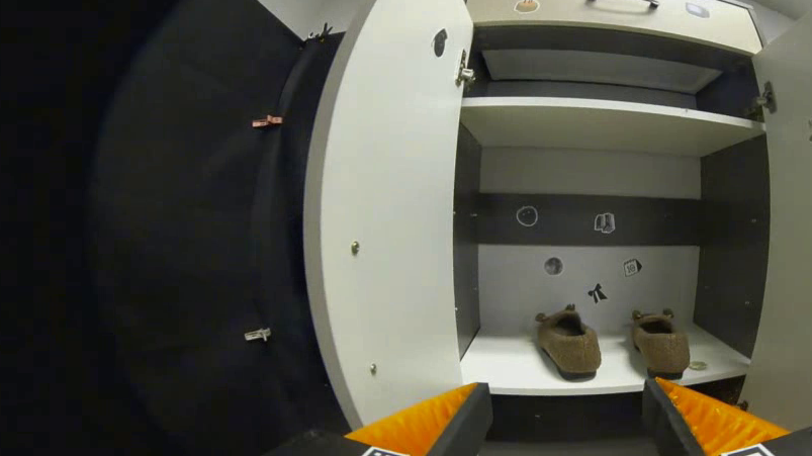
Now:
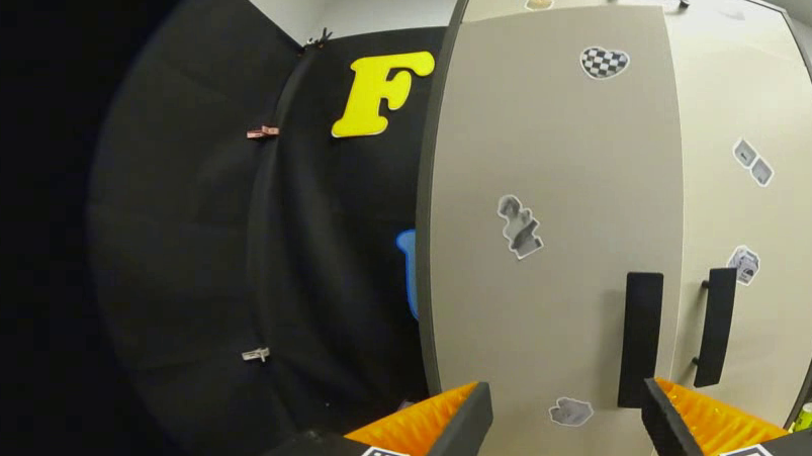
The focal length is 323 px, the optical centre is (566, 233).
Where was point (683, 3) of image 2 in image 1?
[652, 4]
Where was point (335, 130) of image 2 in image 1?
hidden
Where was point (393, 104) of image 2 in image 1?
hidden
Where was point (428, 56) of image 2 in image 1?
hidden
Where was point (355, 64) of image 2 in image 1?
hidden
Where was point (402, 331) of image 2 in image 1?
hidden
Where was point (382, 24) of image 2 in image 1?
hidden
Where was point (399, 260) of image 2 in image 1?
hidden
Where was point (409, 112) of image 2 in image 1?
hidden
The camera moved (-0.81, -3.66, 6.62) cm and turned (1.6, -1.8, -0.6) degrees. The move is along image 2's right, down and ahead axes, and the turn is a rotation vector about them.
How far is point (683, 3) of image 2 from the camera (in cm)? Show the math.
Match in image 1: (652, 4)
Lens distortion: too large to triangulate
Estimated depth: about 32.2 cm
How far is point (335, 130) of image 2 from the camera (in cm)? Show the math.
Match in image 1: hidden, so can't triangulate
Estimated depth: about 70.6 cm
